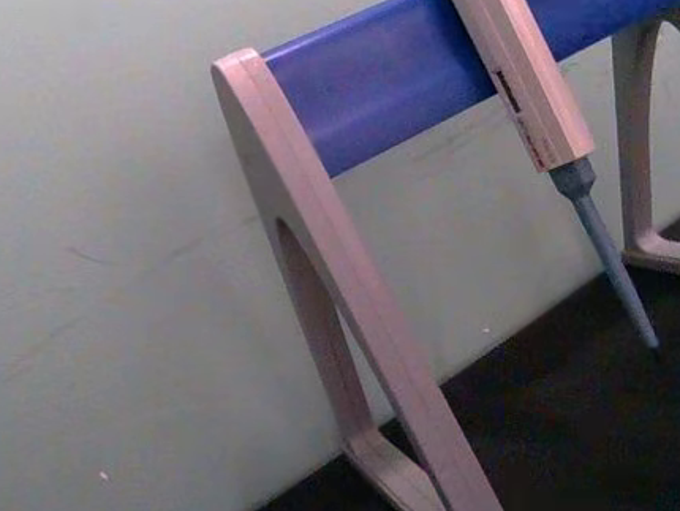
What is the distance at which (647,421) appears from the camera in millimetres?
325

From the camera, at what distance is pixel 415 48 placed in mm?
231

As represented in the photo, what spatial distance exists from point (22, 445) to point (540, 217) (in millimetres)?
375

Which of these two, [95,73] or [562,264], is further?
[562,264]

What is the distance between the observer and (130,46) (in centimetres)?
35.6

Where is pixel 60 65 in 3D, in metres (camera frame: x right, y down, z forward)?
(-0.163, -0.111, 0.347)

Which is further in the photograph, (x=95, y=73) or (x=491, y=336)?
(x=491, y=336)

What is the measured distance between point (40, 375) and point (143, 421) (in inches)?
2.70

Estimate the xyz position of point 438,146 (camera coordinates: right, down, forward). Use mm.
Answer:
(66, -74, 420)

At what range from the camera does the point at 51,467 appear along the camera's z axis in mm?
378

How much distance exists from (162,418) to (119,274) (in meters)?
0.10

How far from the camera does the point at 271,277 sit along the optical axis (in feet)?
1.32

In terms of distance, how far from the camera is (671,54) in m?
0.48

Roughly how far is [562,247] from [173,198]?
0.28 metres

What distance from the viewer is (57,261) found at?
361mm

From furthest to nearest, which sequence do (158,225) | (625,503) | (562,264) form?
(562,264) > (158,225) > (625,503)

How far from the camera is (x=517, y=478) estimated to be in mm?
330

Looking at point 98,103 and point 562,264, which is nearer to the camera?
point 98,103

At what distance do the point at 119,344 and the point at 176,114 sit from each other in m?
0.14

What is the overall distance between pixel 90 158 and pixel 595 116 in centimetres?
36.0

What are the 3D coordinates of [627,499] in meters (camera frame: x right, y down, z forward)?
(0.130, 0.110, 0.299)

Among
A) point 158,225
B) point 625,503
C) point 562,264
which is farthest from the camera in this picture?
point 562,264

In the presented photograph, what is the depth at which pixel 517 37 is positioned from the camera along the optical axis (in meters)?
0.23
